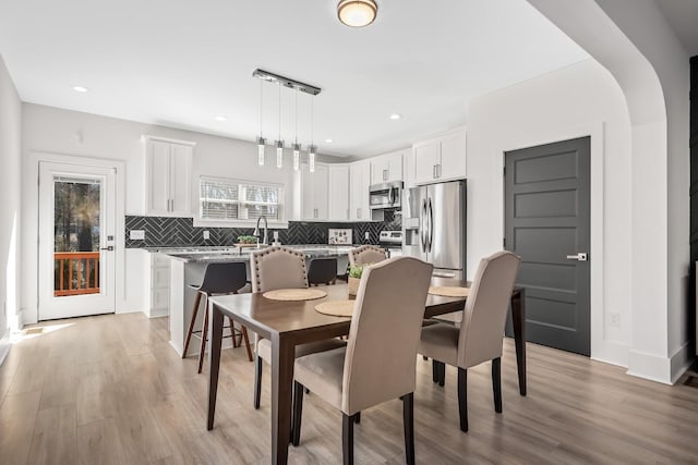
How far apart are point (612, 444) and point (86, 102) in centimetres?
564

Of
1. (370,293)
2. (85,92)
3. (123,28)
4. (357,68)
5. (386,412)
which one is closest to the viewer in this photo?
(370,293)

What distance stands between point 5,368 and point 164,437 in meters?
1.95

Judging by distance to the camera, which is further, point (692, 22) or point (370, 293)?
point (692, 22)

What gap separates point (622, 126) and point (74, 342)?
5284 millimetres

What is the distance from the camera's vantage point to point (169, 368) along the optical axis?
2.95 meters

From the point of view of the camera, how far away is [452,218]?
4.17 meters

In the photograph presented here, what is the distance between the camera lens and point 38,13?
255 centimetres

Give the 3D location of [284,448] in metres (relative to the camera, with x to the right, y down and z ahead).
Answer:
(-0.26, 0.86, 1.48)

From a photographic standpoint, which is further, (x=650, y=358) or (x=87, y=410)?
(x=650, y=358)

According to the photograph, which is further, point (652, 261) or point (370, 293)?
point (652, 261)

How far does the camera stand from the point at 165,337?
151 inches

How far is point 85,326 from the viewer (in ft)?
13.9

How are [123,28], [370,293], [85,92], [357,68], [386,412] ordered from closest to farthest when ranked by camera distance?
[370,293] < [386,412] < [123,28] < [357,68] < [85,92]

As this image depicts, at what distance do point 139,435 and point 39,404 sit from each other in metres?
0.87

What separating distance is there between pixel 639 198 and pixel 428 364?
208 centimetres

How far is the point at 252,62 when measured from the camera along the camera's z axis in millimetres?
3248

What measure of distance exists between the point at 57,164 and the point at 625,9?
5.65 metres

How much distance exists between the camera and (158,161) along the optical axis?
4.98 m

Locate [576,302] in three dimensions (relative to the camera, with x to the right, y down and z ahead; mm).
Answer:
(2017, 619, 3311)

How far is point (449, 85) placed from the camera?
3734 mm

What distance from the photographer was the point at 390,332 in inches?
63.3

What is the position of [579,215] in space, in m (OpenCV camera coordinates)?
(2.03, -0.15, 3.28)
